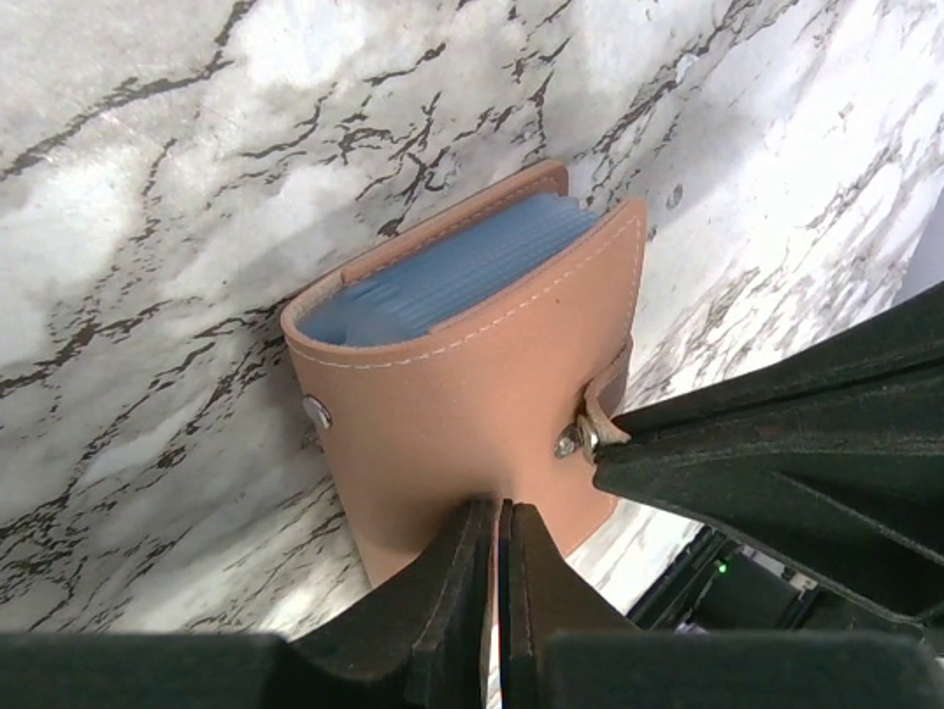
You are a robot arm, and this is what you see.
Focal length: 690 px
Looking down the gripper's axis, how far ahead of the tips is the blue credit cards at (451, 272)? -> 0.019 metres ahead.
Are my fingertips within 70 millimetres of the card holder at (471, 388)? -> Yep.
